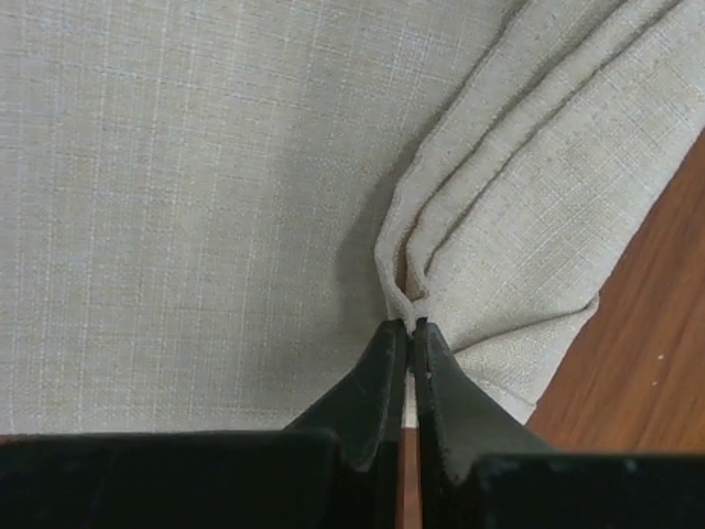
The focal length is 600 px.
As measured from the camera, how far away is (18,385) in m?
0.160

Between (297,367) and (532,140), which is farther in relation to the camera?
(297,367)

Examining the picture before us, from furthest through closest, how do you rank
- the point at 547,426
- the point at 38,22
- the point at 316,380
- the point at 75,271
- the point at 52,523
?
the point at 547,426 > the point at 316,380 > the point at 75,271 > the point at 38,22 > the point at 52,523

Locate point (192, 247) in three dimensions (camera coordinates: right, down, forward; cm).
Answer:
(-3.9, -0.4, 15.2)

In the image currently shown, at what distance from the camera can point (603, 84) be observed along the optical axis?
143mm

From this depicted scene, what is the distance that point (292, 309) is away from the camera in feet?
0.529

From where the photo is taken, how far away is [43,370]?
15.9 cm

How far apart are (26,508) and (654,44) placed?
0.508 feet

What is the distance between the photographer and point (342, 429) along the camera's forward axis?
82mm

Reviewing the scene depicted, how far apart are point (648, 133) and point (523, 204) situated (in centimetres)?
3.7

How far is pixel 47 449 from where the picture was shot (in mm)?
36

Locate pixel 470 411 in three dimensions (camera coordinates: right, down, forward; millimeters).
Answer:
(18, 22, 88)

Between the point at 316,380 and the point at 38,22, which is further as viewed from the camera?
the point at 316,380

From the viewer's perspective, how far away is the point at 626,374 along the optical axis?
0.695 ft

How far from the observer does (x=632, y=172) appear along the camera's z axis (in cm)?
14.9

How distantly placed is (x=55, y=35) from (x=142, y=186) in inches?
1.39

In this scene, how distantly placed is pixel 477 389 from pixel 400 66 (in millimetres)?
84

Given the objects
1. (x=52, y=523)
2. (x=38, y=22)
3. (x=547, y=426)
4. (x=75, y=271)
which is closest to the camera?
(x=52, y=523)

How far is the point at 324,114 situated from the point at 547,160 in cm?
5.7

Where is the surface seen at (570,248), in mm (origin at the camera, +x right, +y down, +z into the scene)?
(58, -4, 154)

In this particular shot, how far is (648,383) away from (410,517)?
151mm

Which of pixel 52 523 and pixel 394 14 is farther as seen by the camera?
pixel 394 14

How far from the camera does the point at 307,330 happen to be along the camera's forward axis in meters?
0.164
